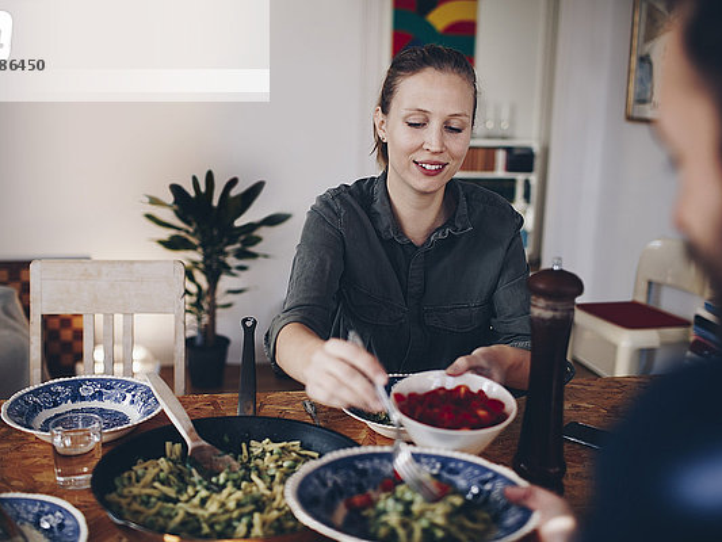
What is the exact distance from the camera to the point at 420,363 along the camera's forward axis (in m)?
1.76

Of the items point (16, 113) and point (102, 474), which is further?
point (16, 113)

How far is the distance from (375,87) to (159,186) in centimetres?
135

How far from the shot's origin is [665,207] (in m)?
3.77

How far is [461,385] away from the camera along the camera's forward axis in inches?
48.2

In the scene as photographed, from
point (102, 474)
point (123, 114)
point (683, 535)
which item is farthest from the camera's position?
point (123, 114)

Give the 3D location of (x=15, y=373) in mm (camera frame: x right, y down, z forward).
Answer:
(-1423, 421, 2930)

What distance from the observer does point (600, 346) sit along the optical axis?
3.80m

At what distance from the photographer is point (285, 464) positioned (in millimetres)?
1066

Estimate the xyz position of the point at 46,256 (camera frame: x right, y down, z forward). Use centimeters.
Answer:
(-174, -8, 394)

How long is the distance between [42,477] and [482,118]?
4894 millimetres

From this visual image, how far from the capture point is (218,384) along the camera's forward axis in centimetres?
379

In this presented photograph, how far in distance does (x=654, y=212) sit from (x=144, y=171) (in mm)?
2777

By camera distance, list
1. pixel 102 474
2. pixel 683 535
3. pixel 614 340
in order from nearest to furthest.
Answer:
pixel 683 535 < pixel 102 474 < pixel 614 340

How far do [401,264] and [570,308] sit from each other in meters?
0.73

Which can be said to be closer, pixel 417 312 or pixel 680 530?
pixel 680 530

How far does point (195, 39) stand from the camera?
151 inches

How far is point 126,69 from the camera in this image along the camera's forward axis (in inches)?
150

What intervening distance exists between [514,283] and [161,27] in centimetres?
286

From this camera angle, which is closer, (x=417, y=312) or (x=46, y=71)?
(x=417, y=312)

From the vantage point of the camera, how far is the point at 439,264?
5.71 feet

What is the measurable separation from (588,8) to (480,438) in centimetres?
394

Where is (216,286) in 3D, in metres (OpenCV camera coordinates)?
(-0.75, 0.08, 3.71)
